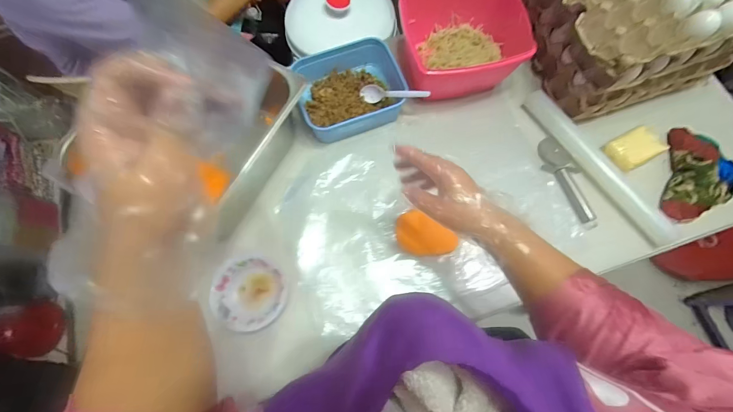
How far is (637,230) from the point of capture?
55.3 centimetres

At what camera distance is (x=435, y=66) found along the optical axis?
0.651 m

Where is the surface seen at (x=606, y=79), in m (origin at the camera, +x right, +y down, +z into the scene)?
(0.372, -0.196, 0.502)

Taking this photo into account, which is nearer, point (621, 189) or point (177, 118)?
point (177, 118)

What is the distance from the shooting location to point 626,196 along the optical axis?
555mm

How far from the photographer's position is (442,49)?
670 millimetres

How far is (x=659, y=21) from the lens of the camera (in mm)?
475

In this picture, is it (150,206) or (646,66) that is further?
(646,66)

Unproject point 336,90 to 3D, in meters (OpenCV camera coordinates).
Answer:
(-0.059, -0.230, 0.645)

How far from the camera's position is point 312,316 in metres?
0.534

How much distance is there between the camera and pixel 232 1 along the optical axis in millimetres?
743

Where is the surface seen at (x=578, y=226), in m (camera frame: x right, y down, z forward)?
(0.366, 0.036, 0.560)

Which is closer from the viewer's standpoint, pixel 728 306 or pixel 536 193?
pixel 536 193

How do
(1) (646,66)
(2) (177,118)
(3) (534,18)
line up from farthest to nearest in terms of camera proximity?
(3) (534,18) → (1) (646,66) → (2) (177,118)

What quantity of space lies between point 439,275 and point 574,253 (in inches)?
9.52

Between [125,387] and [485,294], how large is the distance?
0.472 meters

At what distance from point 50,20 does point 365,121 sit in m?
0.723

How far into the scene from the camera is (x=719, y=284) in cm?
108.6

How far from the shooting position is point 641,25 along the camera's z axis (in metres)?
0.470

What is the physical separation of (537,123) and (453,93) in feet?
0.573

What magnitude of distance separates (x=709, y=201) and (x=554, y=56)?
1.196 ft

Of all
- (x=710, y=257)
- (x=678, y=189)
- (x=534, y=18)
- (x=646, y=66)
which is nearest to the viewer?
(x=646, y=66)

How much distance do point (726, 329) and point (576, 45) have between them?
1271 millimetres
